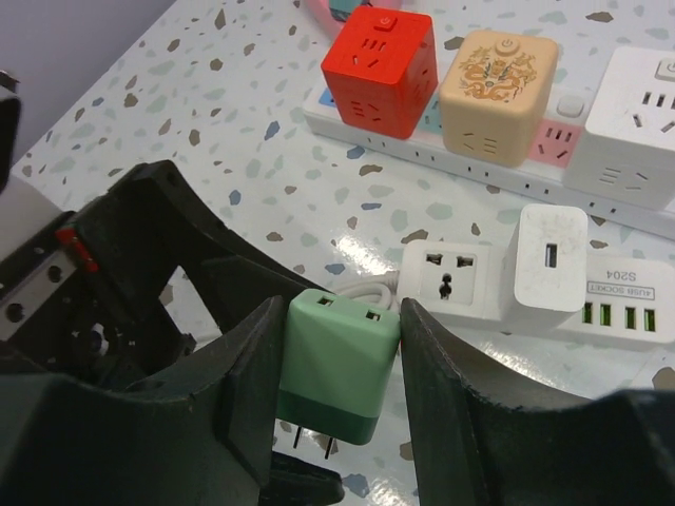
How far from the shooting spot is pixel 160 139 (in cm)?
42.2

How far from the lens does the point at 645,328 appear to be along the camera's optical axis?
0.745ft

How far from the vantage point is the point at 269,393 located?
0.116 m

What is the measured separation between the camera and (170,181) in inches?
7.41

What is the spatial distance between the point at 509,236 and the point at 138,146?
372 millimetres

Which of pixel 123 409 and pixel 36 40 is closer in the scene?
pixel 123 409

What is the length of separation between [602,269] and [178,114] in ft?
1.328

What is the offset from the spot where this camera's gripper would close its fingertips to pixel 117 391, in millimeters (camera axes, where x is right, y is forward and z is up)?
(-87, 10, -34)

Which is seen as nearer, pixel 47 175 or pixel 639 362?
pixel 639 362

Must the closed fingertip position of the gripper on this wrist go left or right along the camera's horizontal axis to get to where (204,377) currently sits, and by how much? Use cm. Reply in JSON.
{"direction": "left", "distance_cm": 2.6}

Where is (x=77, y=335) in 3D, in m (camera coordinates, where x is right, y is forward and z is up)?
(-0.100, 0.153, -0.029)

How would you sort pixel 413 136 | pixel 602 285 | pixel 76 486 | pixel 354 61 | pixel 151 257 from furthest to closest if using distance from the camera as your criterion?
pixel 413 136 > pixel 354 61 > pixel 602 285 > pixel 151 257 > pixel 76 486

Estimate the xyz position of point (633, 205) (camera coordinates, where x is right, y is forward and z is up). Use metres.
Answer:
(0.175, 0.249, 0.033)

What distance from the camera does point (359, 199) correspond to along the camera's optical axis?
1.103 feet

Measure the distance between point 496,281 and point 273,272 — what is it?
0.139m

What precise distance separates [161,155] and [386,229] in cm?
24.8

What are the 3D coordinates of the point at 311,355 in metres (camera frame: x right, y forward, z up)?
(-0.011, 0.139, -0.032)

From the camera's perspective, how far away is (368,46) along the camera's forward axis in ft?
0.890

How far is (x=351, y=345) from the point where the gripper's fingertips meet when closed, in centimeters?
1.8

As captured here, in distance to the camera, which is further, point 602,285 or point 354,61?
point 354,61

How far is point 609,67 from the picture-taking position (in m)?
0.221

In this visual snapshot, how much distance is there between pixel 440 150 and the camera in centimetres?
30.0

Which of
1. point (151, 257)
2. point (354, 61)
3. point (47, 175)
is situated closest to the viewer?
point (151, 257)

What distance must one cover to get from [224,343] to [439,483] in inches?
2.28

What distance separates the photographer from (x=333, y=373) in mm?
138

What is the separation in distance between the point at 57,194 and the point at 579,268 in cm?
48.7

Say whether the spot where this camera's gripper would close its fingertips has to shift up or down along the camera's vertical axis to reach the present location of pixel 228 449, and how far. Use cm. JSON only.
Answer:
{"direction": "down", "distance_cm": 1.8}
